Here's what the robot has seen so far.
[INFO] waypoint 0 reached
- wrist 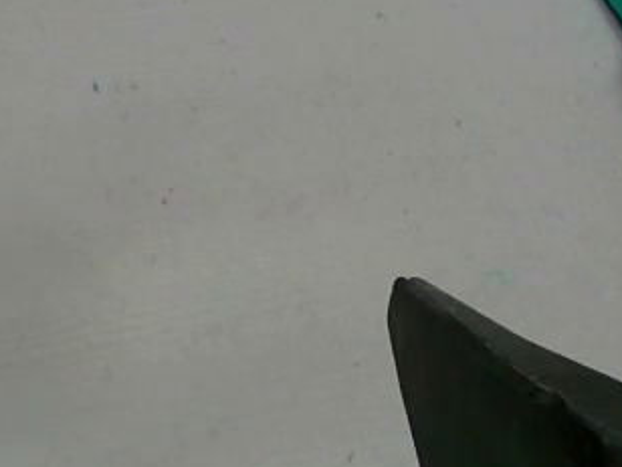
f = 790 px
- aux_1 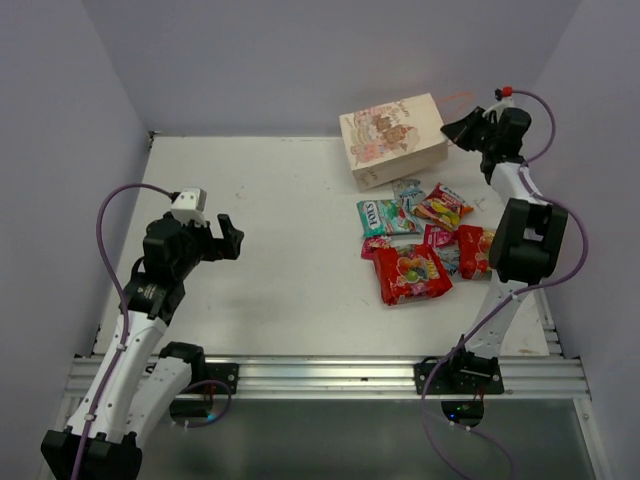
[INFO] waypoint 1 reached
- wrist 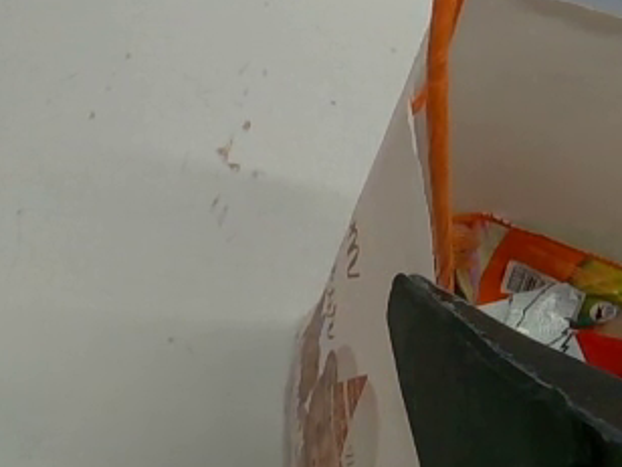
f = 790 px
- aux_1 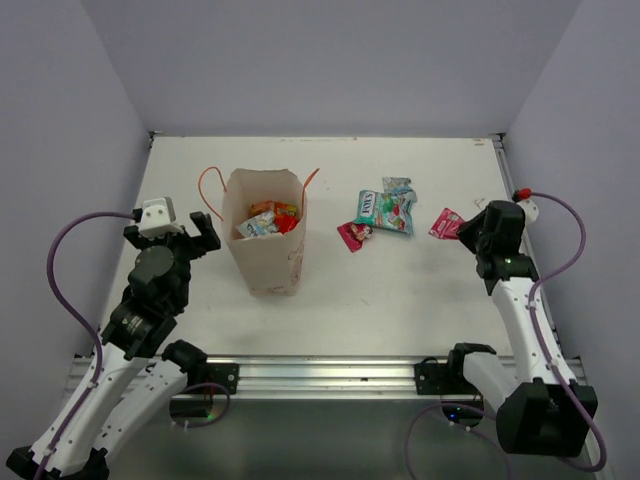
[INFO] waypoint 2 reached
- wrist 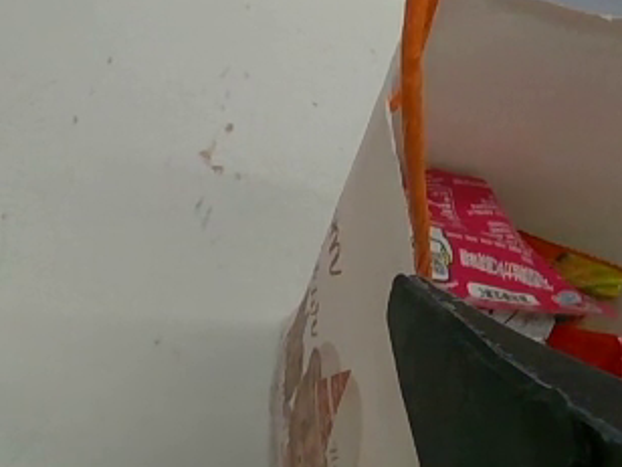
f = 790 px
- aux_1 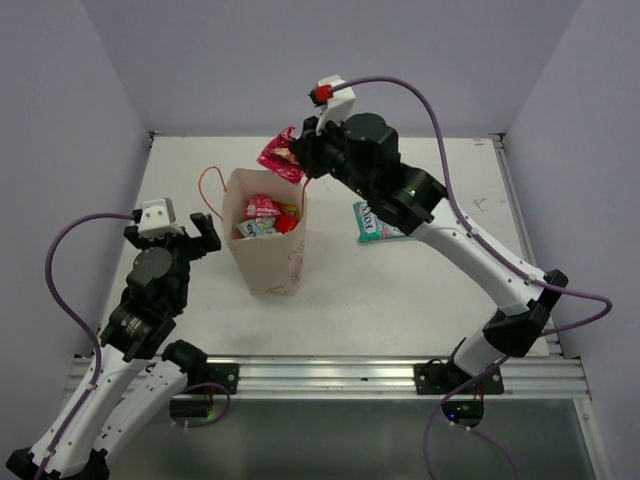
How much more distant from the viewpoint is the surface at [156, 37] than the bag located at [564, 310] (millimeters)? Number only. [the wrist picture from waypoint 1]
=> 253
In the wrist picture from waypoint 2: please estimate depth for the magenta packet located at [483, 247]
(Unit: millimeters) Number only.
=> 329
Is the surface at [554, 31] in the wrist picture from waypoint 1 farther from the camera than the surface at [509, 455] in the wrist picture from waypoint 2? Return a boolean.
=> True
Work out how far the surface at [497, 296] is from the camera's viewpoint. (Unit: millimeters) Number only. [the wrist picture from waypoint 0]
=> 403
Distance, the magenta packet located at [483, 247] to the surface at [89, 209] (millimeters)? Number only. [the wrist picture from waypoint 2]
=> 261
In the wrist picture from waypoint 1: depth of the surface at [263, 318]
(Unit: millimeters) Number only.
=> 471
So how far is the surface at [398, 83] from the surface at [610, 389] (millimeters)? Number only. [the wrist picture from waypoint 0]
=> 329
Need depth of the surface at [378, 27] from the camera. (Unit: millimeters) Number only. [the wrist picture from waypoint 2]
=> 643
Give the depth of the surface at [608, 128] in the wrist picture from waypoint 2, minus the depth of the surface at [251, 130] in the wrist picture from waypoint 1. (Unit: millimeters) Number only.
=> -223
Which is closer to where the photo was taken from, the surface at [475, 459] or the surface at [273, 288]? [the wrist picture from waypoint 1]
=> surface at [475, 459]
